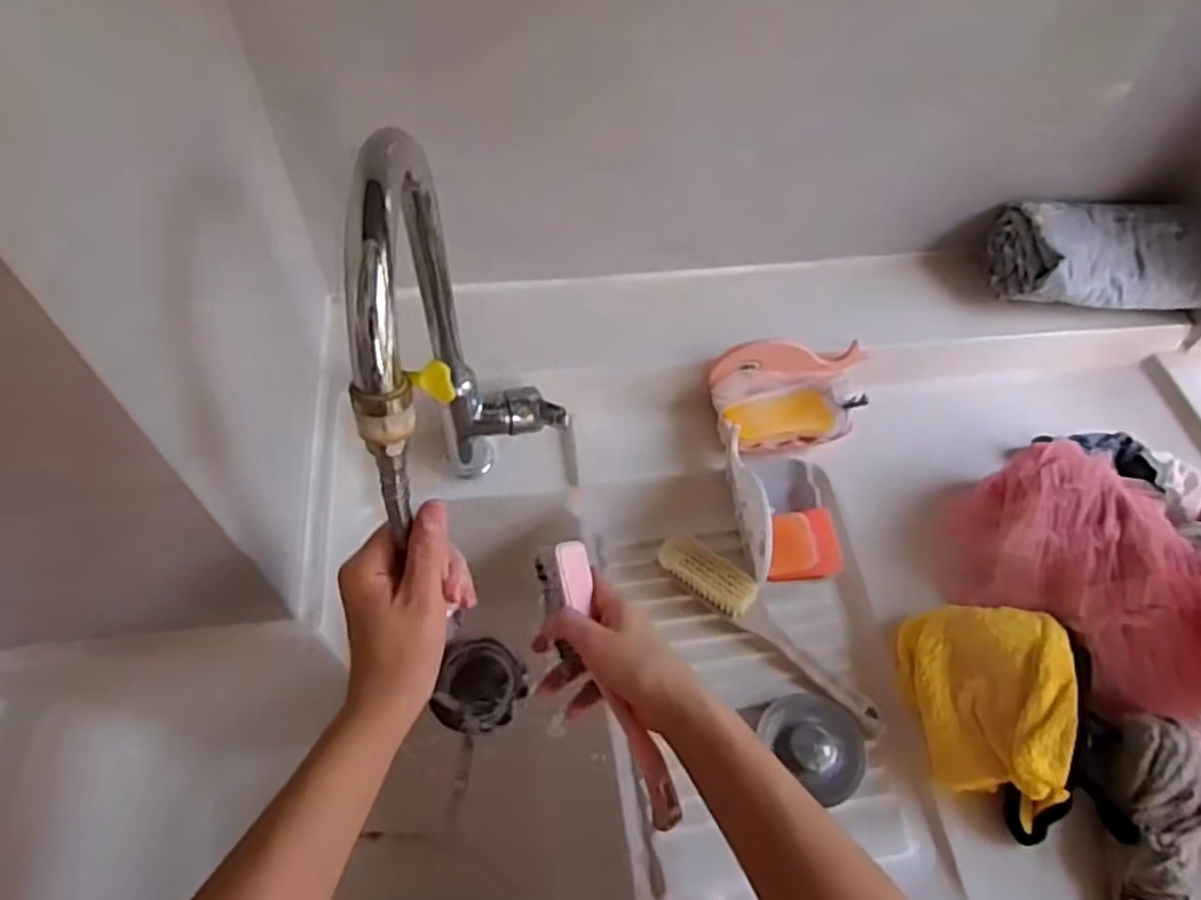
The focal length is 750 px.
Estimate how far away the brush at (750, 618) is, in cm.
63.4
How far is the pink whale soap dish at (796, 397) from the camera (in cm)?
73.0
